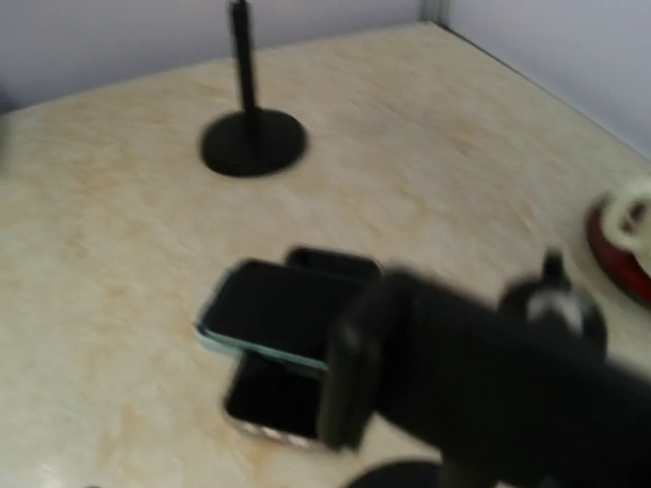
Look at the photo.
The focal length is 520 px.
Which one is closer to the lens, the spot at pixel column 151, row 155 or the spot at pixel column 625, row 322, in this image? the spot at pixel column 625, row 322
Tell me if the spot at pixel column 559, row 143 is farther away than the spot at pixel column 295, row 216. yes
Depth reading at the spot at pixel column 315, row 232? 44.2 cm
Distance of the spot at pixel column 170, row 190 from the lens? 48.5 cm
